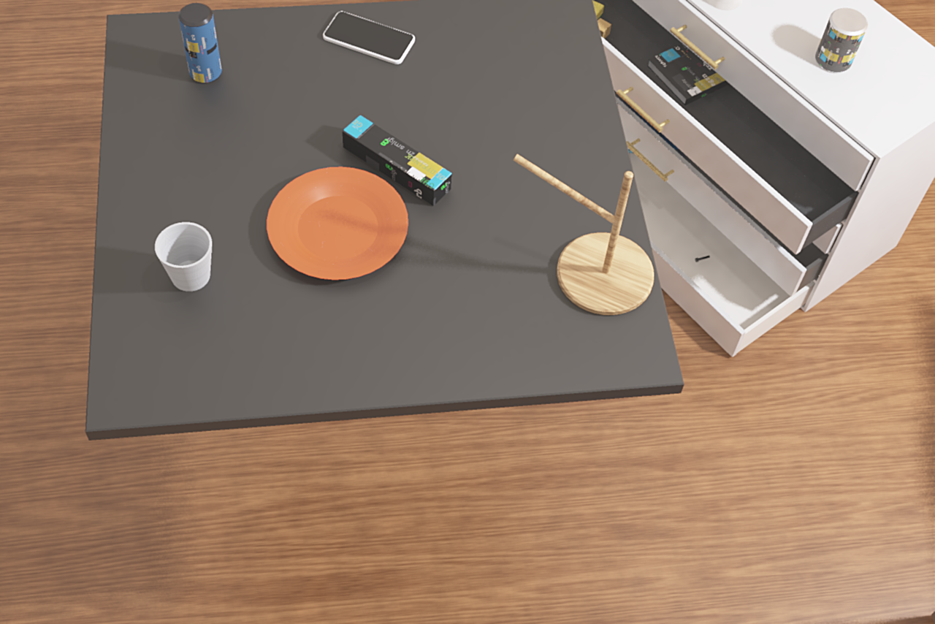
The depth of the spot at pixel (x=345, y=14) is two hundred twenty centimetres.
The range from the camera to the plate at (x=337, y=223) is one hundred ninety-six centimetres.
In the comparison between the phone at (x=369, y=37) and the spot at pixel (x=149, y=397), the closer to the camera is the spot at pixel (x=149, y=397).
Comparing the spot at pixel (x=838, y=575) and the box at (x=397, y=160), the more distant object is the spot at pixel (x=838, y=575).
From the viewpoint of this photo, the spot at pixel (x=536, y=240) is one hundred ninety-six centimetres away.
